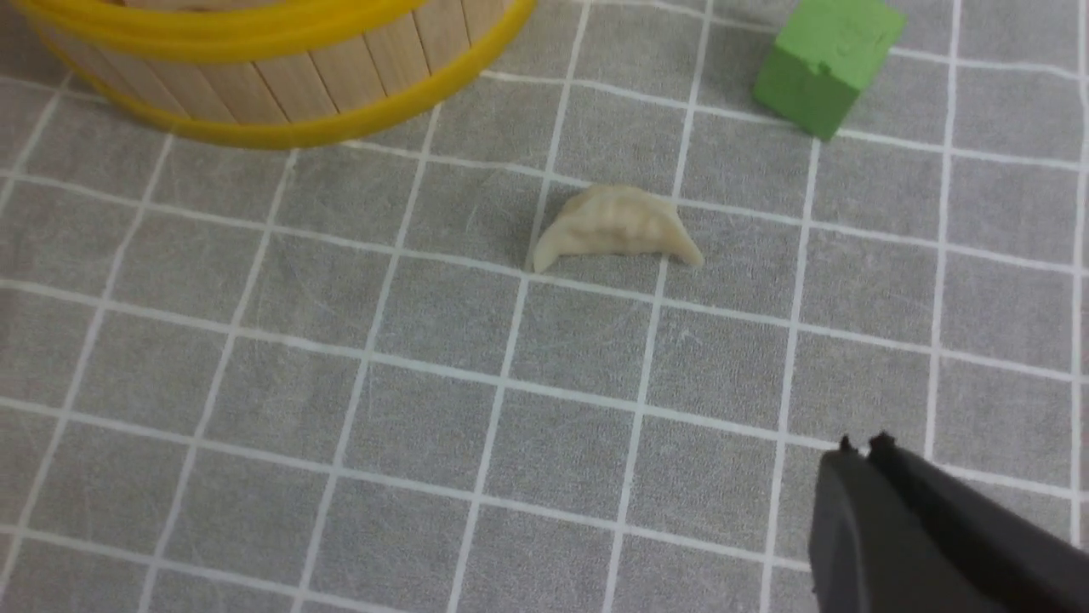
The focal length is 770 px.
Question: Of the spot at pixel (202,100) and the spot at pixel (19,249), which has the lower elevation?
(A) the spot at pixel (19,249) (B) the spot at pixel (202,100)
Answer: A

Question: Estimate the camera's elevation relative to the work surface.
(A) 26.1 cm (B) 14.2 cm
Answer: A

